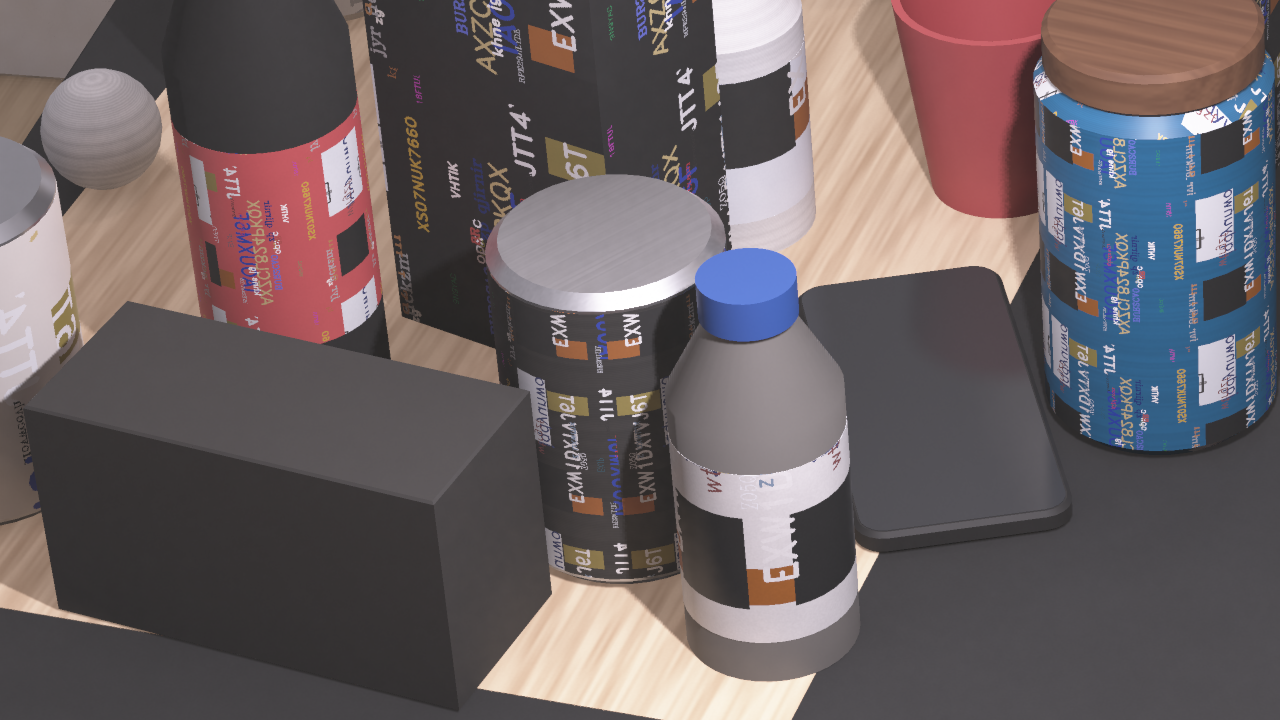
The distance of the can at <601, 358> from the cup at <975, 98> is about 0.23 m.
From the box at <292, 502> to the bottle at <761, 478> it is 0.14 m.
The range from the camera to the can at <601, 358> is 1.55 m.
